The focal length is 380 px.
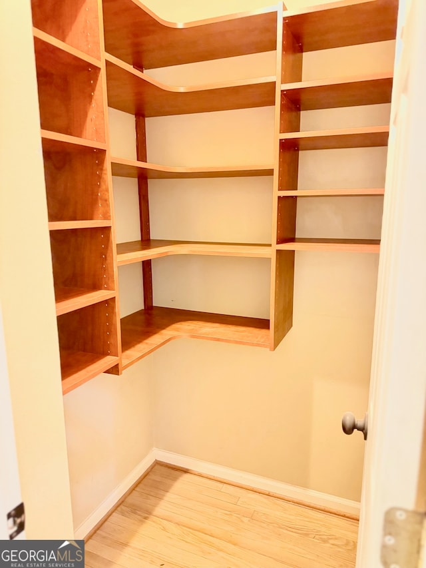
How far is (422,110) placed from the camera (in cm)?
43

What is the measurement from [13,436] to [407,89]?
0.89 metres

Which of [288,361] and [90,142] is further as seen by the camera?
[288,361]

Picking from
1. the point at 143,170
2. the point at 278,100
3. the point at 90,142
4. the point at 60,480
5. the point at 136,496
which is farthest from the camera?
the point at 136,496

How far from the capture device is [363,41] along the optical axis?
1.75 meters

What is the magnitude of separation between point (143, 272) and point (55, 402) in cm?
142

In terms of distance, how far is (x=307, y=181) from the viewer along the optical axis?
6.45 ft

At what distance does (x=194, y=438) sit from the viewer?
2.49 m

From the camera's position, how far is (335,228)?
6.35 ft

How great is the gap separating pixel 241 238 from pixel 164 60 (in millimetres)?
1044

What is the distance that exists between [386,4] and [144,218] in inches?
60.2

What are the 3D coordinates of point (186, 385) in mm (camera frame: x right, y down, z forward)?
(-169, 655, 2453)

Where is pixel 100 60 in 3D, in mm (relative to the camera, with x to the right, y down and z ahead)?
(-397, -789, 1349)

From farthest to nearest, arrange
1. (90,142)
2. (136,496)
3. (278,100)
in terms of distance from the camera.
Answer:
(136,496) → (278,100) → (90,142)

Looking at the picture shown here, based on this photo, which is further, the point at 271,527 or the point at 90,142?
the point at 271,527

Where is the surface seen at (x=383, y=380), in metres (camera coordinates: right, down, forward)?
(0.24, 0.13, 0.53)

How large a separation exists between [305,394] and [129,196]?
1.52 m

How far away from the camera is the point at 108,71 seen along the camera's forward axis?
1.53m

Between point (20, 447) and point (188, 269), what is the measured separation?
5.00 ft

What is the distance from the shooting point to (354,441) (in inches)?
82.3

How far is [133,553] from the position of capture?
190 cm

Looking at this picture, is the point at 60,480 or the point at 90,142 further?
the point at 90,142

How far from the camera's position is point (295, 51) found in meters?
1.76
